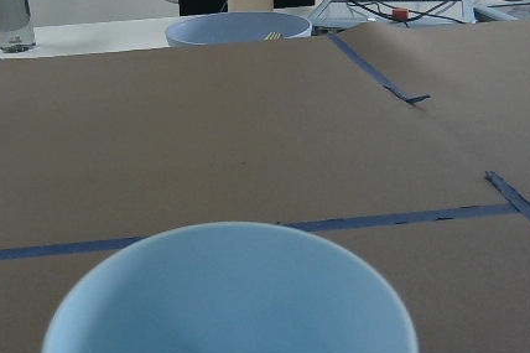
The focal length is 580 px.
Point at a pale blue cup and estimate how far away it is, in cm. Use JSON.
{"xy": [198, 301], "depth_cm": 16.5}
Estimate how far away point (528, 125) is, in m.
0.41
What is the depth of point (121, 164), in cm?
39.6
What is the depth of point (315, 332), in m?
0.16
